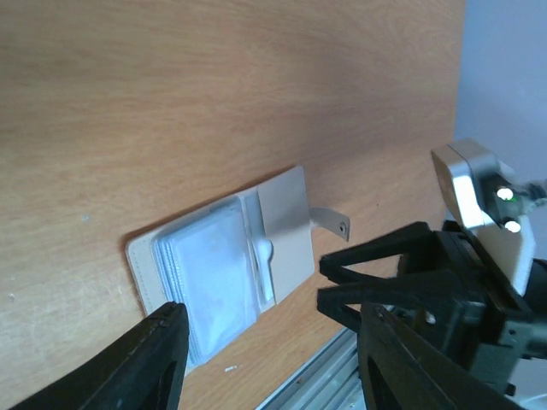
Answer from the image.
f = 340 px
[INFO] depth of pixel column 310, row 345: 34.3 centimetres
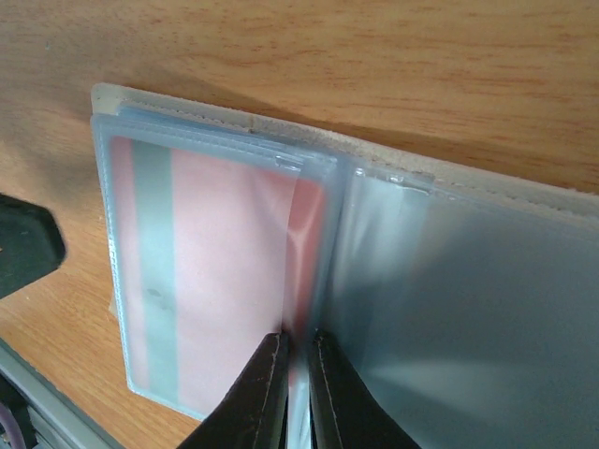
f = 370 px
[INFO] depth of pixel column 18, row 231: 8.6 centimetres
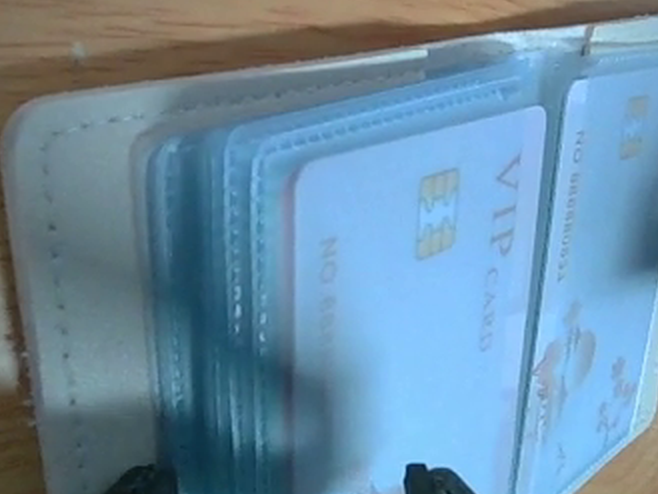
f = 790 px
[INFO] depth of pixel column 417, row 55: 11.0 centimetres
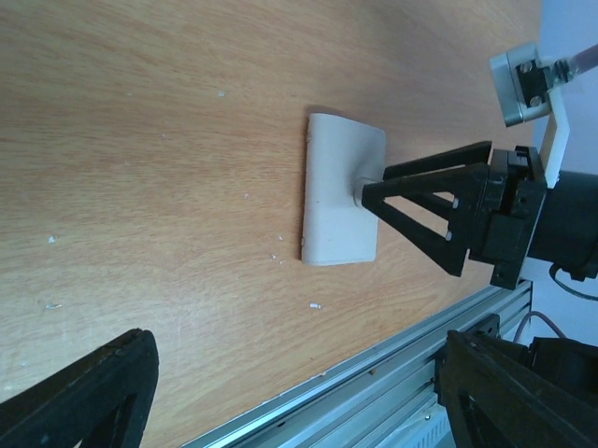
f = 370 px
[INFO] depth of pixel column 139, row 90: 17.6 centimetres
